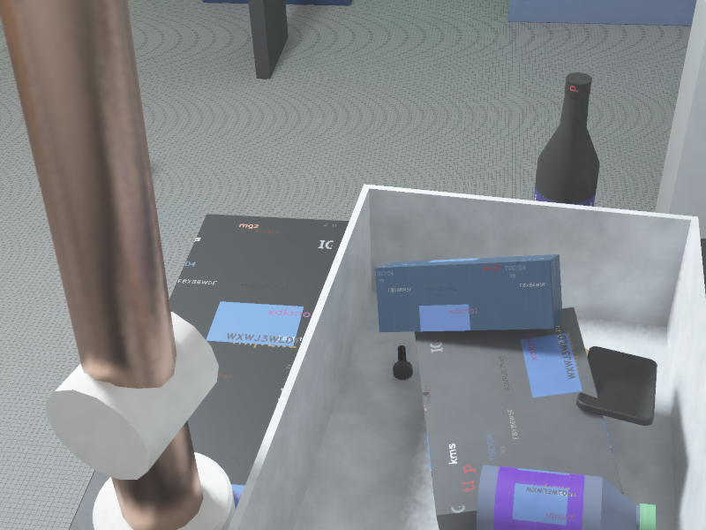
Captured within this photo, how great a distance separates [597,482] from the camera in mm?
832

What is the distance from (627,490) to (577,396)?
13.3 cm

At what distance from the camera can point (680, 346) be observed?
3.523 feet

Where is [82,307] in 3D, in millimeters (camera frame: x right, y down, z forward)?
(-218, 34, 763)

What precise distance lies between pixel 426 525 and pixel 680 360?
342 mm

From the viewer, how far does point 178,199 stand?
2.898 m

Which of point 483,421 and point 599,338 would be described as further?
point 599,338

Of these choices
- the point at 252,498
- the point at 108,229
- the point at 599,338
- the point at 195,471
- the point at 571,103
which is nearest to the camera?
the point at 108,229

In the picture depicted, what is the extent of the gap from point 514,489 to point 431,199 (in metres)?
0.437

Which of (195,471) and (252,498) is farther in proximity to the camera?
(195,471)

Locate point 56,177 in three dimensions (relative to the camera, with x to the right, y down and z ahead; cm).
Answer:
(-21.4, -6.3, 68.2)

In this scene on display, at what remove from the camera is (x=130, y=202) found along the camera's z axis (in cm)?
70.9

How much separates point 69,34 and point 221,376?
628mm

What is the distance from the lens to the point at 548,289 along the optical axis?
985mm

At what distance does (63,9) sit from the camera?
59.9 centimetres

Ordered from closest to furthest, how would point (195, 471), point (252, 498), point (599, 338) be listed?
point (252, 498) < point (195, 471) < point (599, 338)

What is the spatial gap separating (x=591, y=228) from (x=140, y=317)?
59.5 cm

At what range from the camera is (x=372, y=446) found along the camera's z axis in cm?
106.9

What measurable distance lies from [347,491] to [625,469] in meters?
0.303

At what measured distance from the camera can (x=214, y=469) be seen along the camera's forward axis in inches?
39.76

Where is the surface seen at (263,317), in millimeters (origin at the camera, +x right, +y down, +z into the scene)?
(-118, 69, 1254)

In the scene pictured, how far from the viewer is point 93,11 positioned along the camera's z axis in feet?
2.000

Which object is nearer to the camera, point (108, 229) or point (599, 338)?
point (108, 229)
